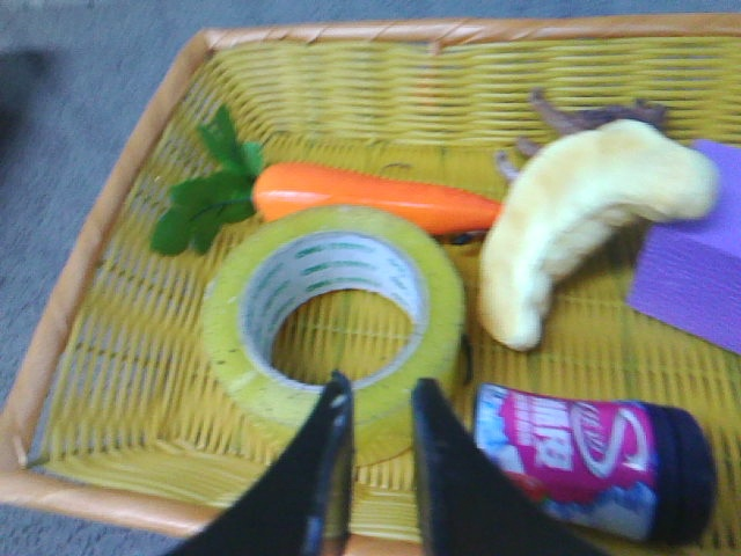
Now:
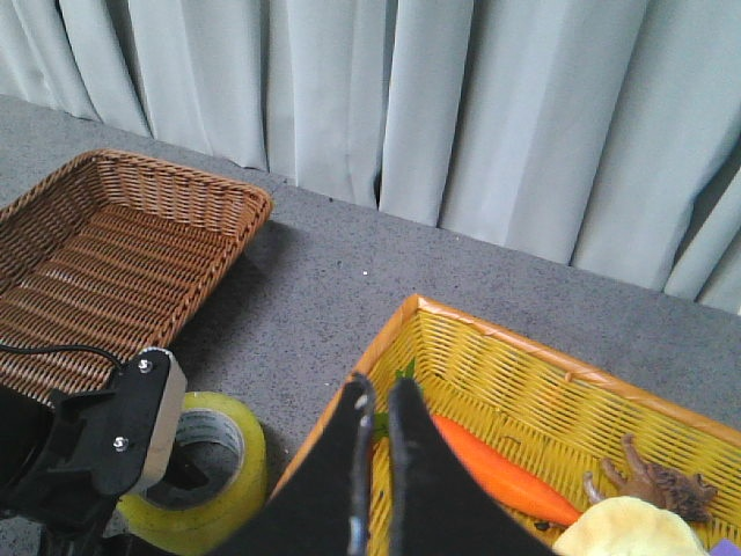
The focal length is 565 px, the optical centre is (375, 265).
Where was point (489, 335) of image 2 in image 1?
[314, 41]
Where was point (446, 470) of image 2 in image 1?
on the gripper
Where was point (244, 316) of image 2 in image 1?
[1, 169]
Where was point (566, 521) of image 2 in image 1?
[487, 220]
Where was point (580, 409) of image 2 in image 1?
[466, 87]
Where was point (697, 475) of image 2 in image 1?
[638, 101]
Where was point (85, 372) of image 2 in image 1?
out of view
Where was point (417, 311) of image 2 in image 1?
[211, 53]
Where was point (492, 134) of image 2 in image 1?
out of view
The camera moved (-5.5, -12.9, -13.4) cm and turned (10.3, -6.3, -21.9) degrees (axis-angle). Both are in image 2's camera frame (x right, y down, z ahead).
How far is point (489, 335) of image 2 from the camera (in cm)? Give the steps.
Same point in image 1: (314, 41)
Lens distortion: small
With the camera's turn undone = (314, 41) rotated by (-10.3, 6.3, 21.9) degrees = (441, 155)
Parallax in y = 155 - 335 = -180 px
Pixels from centre = 155 - 265 = -110 px
Depth = (focal length * move down - pixels from centre * move ahead) / parallax = (565 * (-12.9) - (-110) * (-13.4)) / (-180) = (-7288.5 - 1474) / (-180) = -8762.5 / (-180) = 48.7 cm
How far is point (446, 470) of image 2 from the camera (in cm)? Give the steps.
Same point in image 1: it moves with the camera, so can't triangulate
Depth by eye ≈ 7.8 cm
